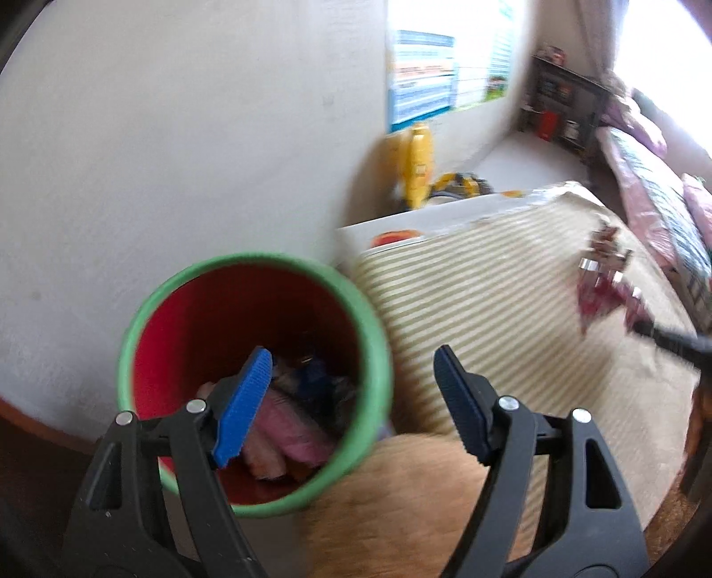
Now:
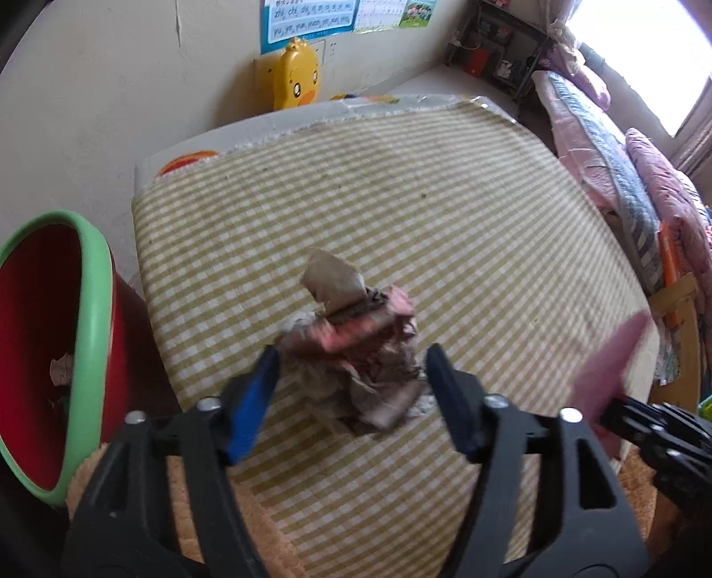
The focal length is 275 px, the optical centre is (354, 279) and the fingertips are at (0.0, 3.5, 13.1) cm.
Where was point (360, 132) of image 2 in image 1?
[510, 226]
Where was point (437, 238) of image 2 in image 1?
[569, 303]
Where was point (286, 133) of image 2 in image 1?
[463, 224]
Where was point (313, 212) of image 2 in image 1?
[501, 285]
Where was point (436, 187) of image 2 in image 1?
[563, 267]
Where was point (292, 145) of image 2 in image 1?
[472, 234]
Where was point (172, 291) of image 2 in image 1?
[419, 335]
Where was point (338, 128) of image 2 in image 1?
[495, 223]
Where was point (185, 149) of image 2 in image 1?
[389, 225]
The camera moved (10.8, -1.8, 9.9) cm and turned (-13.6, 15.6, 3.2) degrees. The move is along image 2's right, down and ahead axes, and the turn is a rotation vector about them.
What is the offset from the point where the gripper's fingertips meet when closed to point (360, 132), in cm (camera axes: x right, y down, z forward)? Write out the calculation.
Match in image 1: (510, 226)
Lens distortion: too large to triangulate
Estimated depth ≈ 24.0 cm
Right of the camera ≈ 0.6 cm
Down from the camera ≈ -14.3 cm
From the fingertips = (right, down, depth) - fingertips = (0.6, -14.3, 24.0) - (0.0, 3.5, 13.1) = (0.6, -17.8, 10.9) cm
Would closing now pinch that exact spot? no
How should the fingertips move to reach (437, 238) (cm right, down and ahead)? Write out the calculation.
Match in image 1: (569, 303)
Lens distortion: too large to triangulate
Estimated depth ≈ 19.8 cm
Right of the camera ≈ 6.2 cm
Down from the camera ≈ -3.1 cm
From the fingertips = (right, down, depth) - fingertips = (6.2, -3.1, 19.8) - (0.0, 3.5, 13.1) = (6.2, -6.6, 6.7) cm
Would closing now pinch that exact spot? no
